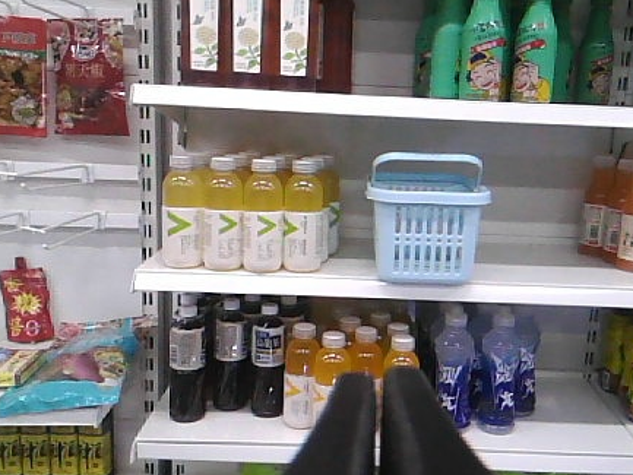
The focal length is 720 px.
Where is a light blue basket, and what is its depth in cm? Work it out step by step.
Location: (427, 217)
Edge pixels: (373, 218), (480, 218)
Size in pixels = 480 - 373 = 107 px
Real size ≈ 16.5 cm
Depth = focal length * real size / size in pixels = 720 * 16.5 / 107 = 111.0 cm
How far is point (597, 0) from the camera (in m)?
1.360
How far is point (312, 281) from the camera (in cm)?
115.8
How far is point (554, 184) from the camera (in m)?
1.489
